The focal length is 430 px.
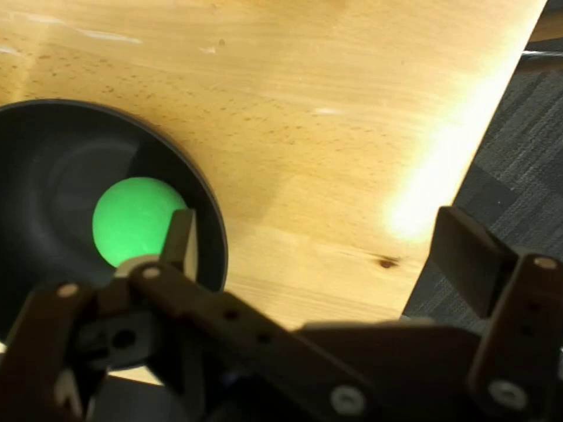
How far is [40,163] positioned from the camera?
0.292 m

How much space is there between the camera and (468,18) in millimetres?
264

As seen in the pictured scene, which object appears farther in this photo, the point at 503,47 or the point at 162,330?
the point at 503,47

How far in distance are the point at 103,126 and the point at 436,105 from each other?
0.215 m

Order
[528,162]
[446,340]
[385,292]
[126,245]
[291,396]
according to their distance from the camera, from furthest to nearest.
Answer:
[528,162]
[385,292]
[126,245]
[446,340]
[291,396]

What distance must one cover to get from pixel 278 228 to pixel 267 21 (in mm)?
138

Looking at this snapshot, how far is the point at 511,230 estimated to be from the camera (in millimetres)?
1200

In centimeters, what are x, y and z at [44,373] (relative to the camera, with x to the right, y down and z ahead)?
(-4.3, 2.9, 7.5)

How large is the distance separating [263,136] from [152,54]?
0.087m

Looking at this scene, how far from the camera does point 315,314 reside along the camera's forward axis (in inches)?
13.32

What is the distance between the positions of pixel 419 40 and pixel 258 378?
0.251 m

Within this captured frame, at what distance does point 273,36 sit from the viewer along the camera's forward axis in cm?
26.6

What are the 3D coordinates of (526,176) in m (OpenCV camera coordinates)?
(0.627, -0.090, 1.155)

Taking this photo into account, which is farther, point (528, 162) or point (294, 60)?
point (528, 162)

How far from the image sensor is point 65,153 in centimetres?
29.1

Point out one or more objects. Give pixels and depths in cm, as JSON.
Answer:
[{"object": "bright green ball", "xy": [137, 220], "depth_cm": 25.2}]

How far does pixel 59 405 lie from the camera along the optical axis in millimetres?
71

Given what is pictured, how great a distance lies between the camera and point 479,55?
0.891ft
